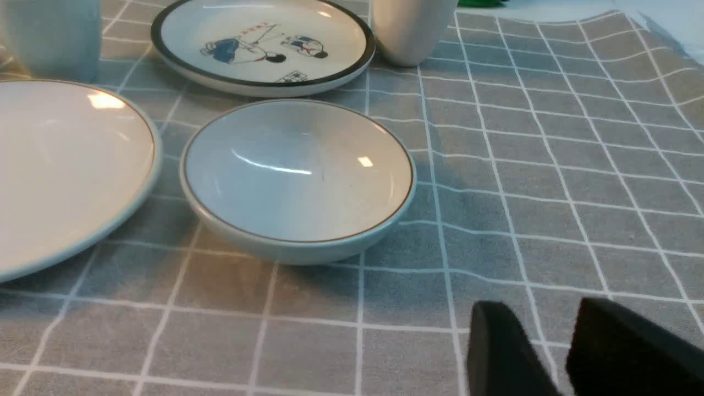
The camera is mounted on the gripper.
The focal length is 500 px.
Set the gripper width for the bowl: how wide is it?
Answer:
12.7 cm.
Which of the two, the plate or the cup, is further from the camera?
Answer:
The cup.
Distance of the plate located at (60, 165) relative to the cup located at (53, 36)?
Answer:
11.1 cm.
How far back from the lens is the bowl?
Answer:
32.2 cm.
